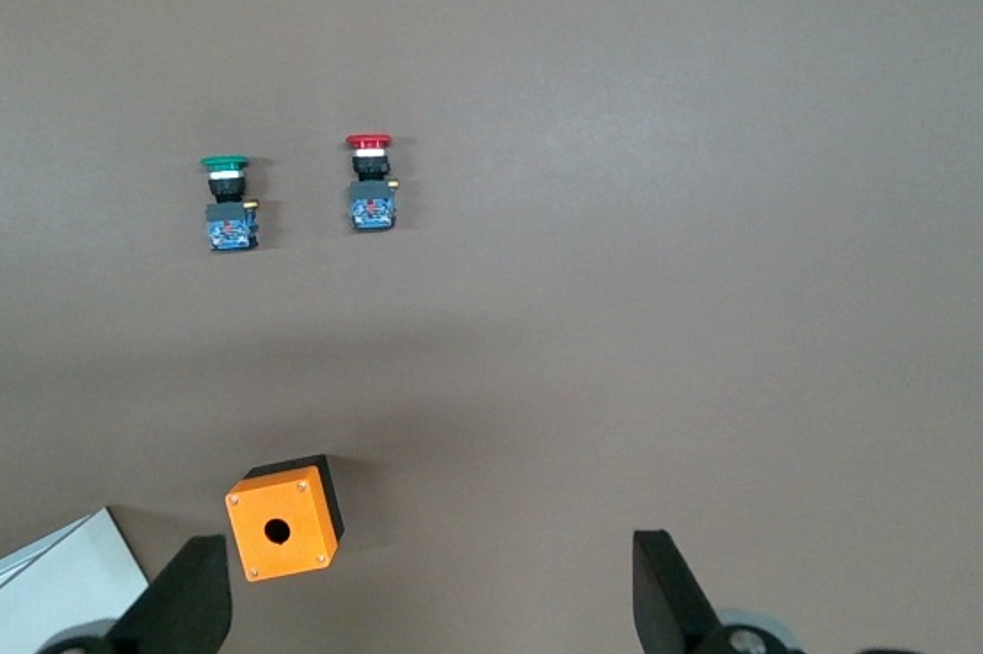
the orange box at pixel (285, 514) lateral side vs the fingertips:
left
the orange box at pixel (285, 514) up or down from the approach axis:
down
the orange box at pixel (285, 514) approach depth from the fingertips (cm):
38.7
